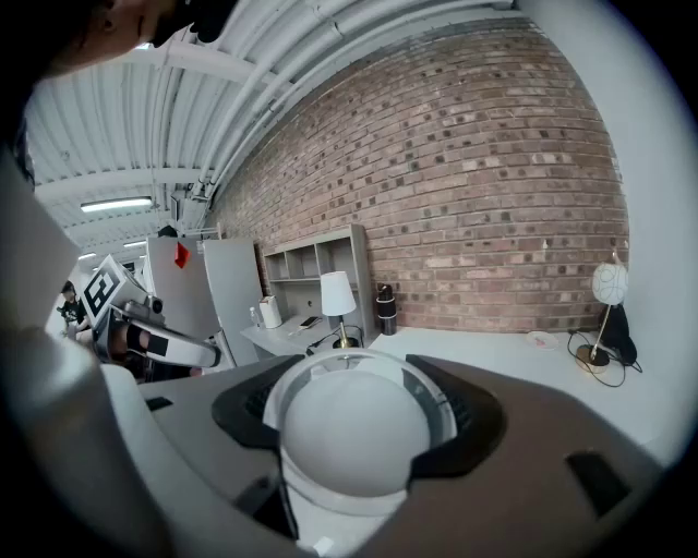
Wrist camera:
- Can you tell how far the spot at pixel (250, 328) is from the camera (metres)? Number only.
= 1.170
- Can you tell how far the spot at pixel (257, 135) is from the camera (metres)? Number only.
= 1.306
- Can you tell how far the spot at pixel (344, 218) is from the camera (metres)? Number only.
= 0.961
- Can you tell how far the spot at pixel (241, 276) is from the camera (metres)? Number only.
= 1.475
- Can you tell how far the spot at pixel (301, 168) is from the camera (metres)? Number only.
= 1.082
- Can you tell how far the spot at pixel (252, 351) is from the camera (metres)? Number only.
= 1.523
